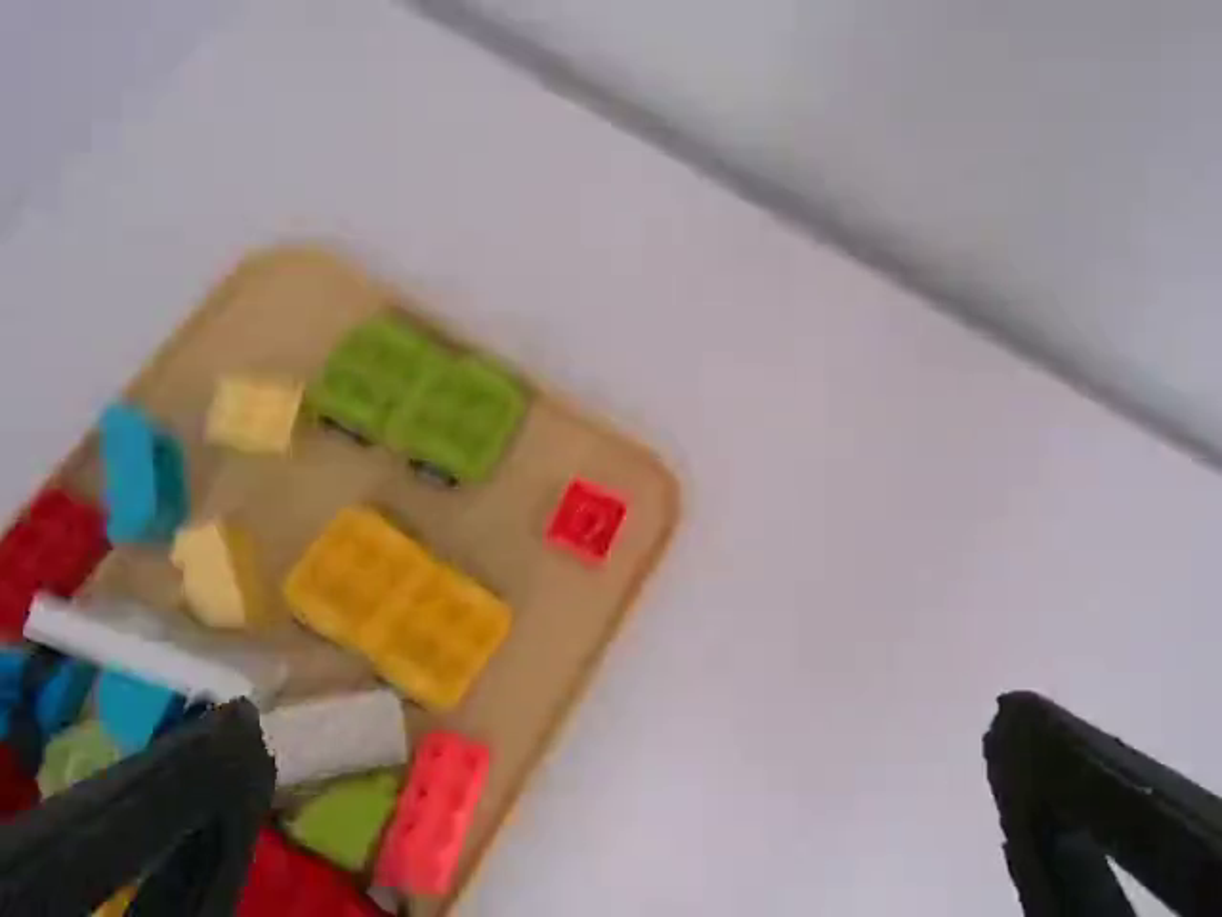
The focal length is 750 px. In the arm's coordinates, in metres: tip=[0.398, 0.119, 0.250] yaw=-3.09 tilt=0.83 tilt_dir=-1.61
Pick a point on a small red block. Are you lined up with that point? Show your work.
Small red block: pixel (587, 518)
Going straight down, the gripper lands at: (574, 750)
Gap right in the picture ≈ 0.004 m
Gap up in the picture ≈ 0.108 m
Picture right, in the arm's axes = (cos(yaw), sin(yaw)) = (cos(-3.09), sin(-3.09)) = (-0.999, -0.052)
Picture up, in the arm's axes = (-sin(yaw), cos(yaw)) = (0.052, -0.999)
Move = gap right · picture right + gap up · picture up = 0.004 · (-0.999, -0.052) + 0.108 · (0.052, -0.999) = (0.002, -0.108) m
Target = tip + move = (0.398, 0.119) + (0.002, -0.108) = (0.400, 0.011) m
Length of the move = √(0.002² + (-0.108)²) = 0.108 m
Lined up (within 0.02 m)? 0.108 ≥ 0.02, so no
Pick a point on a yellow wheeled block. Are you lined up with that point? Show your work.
Yellow wheeled block: pixel (398, 608)
Going straight down, the gripper lands at: (574, 750)
Gap right in the picture ≈ -0.083 m
Gap up in the picture ≈ 0.061 m
Picture right, in the arm's axes = (cos(yaw), sin(yaw)) = (cos(-3.09), sin(-3.09)) = (-0.999, -0.052)
Picture up, in the arm's axes = (-sin(yaw), cos(yaw)) = (0.052, -0.999)
Move = gap right · picture right + gap up · picture up = -0.083 · (-0.999, -0.052) + 0.061 · (0.052, -0.999) = (0.086, -0.057) m
Target = tip + move = (0.398, 0.119) + (0.086, -0.057) = (0.484, 0.062) m
Length of the move = √(0.086² + (-0.057)²) = 0.103 m
Lined up (within 0.02 m)? 0.103 ≥ 0.02, so no
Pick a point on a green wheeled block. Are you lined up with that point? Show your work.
Green wheeled block: pixel (421, 398)
Going straight down, the gripper lands at: (574, 750)
Gap right in the picture ≈ -0.081 m
Gap up in the picture ≈ 0.167 m
Picture right, in the arm's axes = (cos(yaw), sin(yaw)) = (cos(-3.09), sin(-3.09)) = (-0.999, -0.052)
Picture up, in the arm's axes = (-sin(yaw), cos(yaw)) = (0.052, -0.999)
Move = gap right · picture right + gap up · picture up = -0.081 · (-0.999, -0.052) + 0.167 · (0.052, -0.999) = (0.090, -0.163) m
Target = tip + move = (0.398, 0.119) + (0.090, -0.163) = (0.488, -0.044) m
Length of the move = √(0.090² + (-0.163)²) = 0.186 m
Lined up (within 0.02 m)? 0.186 ≥ 0.02, so no
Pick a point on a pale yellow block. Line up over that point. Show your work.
Pale yellow block: pixel (254, 413)
Going straight down, the gripper lands at: (574, 750)
Gap right in the picture ≈ -0.163 m
Gap up in the picture ≈ 0.158 m
Picture right, in the arm's axes = (cos(yaw), sin(yaw)) = (cos(-3.09), sin(-3.09)) = (-0.999, -0.052)
Picture up, in the arm's axes = (-sin(yaw), cos(yaw)) = (0.052, -0.999)
Move = gap right · picture right + gap up · picture up = -0.163 · (-0.999, -0.052) + 0.158 · (0.052, -0.999) = (0.171, -0.149) m
Target = tip + move = (0.398, 0.119) + (0.171, -0.149) = (0.569, -0.030) m
Length of the move = √(0.171² + (-0.149)²) = 0.227 m
Lined up before the move (within 0.02 m)? 0.227 ≥ 0.02, so no
